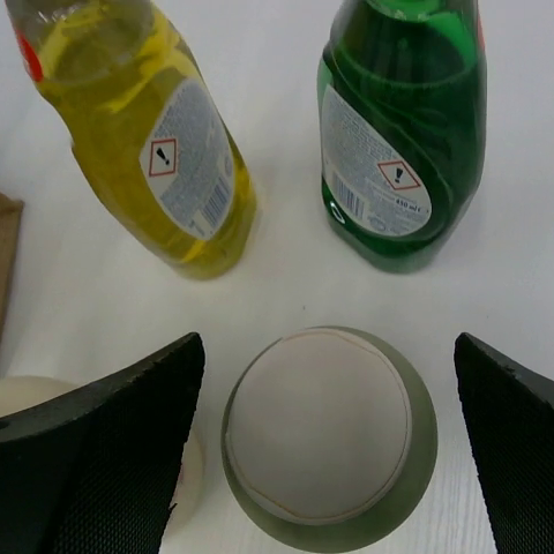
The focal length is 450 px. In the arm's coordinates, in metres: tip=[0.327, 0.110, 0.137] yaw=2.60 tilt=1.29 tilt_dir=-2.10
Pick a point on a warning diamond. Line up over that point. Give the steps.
Warning diamond: at (163, 156)
Where the gripper would land: (343, 401)
Offset right in the image ~ -0.074 m
Offset up in the image ~ 0.088 m
Image right, in the arm's axes = (cos(yaw), sin(yaw)) = (cos(2.60), sin(2.60)) = (-0.857, 0.516)
Image up, in the arm's axes = (-sin(yaw), cos(yaw)) = (-0.516, -0.857)
Move = offset right * image right + offset up * image up = -0.074 * (-0.857, 0.516) + 0.088 * (-0.516, -0.857) = (0.018, -0.114) m
Target = tip + move = (0.327, 0.110) + (0.018, -0.114) = (0.345, -0.004) m
Length of the move = sqrt(0.018**2 + (-0.114)**2) = 0.115 m
Lined up already (within 0.02 m)? 0.115 >= 0.02, so no
